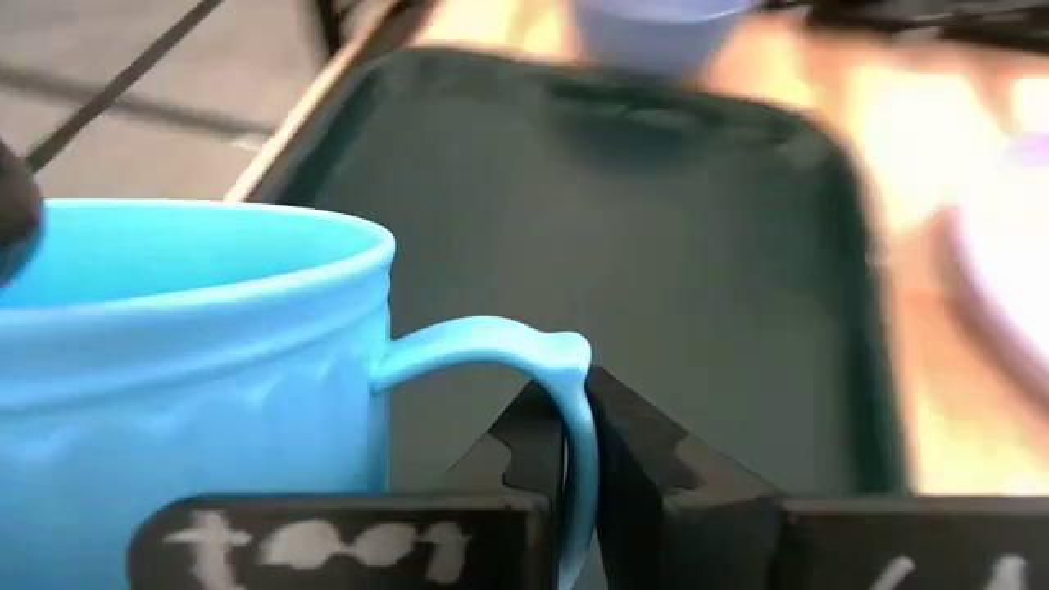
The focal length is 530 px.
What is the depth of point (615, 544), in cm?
7.7
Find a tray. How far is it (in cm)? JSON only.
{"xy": [625, 210], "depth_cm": 33.8}
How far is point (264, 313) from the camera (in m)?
0.075
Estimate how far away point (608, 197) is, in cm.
34.3
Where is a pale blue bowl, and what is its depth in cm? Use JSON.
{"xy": [649, 38], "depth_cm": 35.4}
